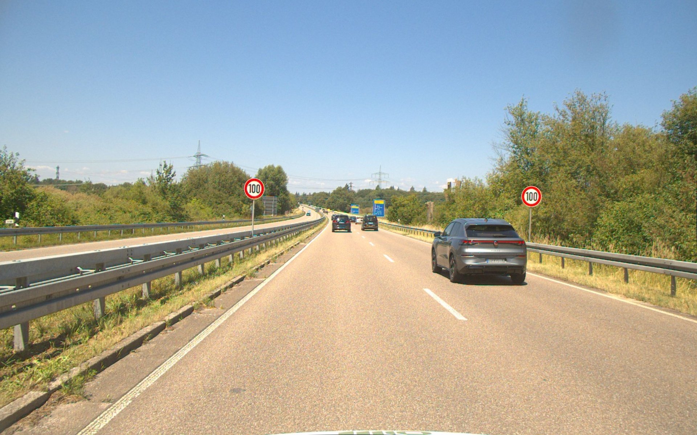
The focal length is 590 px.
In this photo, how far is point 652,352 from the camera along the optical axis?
22.1 ft

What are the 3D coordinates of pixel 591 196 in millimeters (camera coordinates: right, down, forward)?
(10275, -712, 25389)

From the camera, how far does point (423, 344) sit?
23.3ft

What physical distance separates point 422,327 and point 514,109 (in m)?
35.1

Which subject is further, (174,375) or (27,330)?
(27,330)

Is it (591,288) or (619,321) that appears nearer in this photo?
(619,321)

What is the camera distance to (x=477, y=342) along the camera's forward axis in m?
7.25

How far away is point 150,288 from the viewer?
10067mm

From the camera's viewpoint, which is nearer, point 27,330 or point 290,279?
point 27,330

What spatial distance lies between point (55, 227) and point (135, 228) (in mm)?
6191

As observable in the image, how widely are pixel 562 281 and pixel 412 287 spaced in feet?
13.9

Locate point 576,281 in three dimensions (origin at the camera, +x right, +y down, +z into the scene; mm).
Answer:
(5487, 1594, 14479)

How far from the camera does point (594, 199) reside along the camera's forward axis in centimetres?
2362

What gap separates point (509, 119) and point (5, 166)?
104 ft

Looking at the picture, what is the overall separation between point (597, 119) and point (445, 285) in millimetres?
18416

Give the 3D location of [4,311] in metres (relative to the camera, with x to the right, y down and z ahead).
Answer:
(-3.14, 0.84, 5.27)

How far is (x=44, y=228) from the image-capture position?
3165 centimetres

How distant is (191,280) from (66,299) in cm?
623

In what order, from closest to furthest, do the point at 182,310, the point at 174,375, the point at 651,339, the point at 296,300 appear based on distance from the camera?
the point at 174,375 → the point at 651,339 → the point at 182,310 → the point at 296,300

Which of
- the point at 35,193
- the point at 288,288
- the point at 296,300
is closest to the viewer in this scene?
the point at 296,300

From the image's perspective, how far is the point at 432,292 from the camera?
12028 mm

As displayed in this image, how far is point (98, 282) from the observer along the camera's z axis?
23.5ft

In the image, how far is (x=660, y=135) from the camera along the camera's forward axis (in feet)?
65.8
